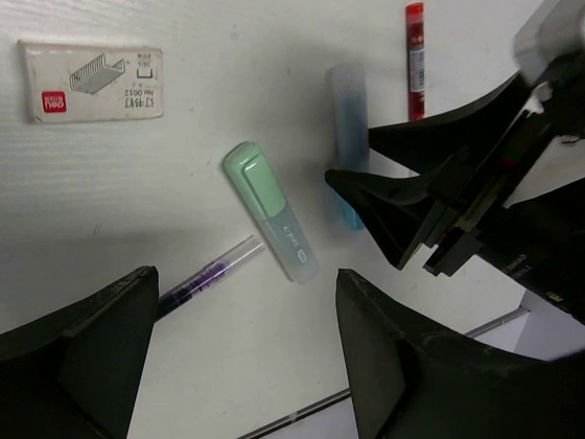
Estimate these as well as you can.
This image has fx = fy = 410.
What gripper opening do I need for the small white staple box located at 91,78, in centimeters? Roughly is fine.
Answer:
3 centimeters
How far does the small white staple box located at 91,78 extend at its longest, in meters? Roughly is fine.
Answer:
0.05 meters
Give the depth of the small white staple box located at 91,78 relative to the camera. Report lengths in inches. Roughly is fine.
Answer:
7 inches
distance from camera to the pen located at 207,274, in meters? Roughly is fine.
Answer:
0.25 meters
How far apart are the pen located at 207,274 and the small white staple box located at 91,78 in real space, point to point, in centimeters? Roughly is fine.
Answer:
13 centimeters
